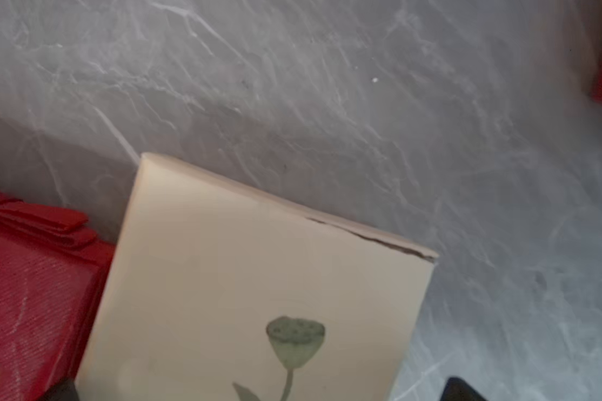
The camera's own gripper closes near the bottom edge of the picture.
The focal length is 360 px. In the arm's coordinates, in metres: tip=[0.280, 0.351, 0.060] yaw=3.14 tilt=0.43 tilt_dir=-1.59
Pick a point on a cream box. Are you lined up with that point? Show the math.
Cream box: at (227, 278)
Spot straight below the gripper: (260, 383)
Offset right in the picture ≈ -0.009 m
Offset up in the picture ≈ 0.028 m
Picture right, in the arm's axes = (cos(yaw), sin(yaw)) = (cos(3.14), sin(3.14)) = (-1.000, 0.002)
Picture up, in the arm's axes = (-sin(yaw), cos(yaw)) = (-0.002, -1.000)
Move = offset right × picture right + offset up × picture up = -0.009 × (-1.000, 0.002) + 0.028 × (-0.002, -1.000) = (0.009, -0.028) m
Target = tip + move = (0.280, 0.351) + (0.009, -0.028) = (0.289, 0.323) m
Distance to move = √(0.009² + (-0.028)²) = 0.029 m
Lined up (within 0.02 m)? 0.029 ≥ 0.02, so no
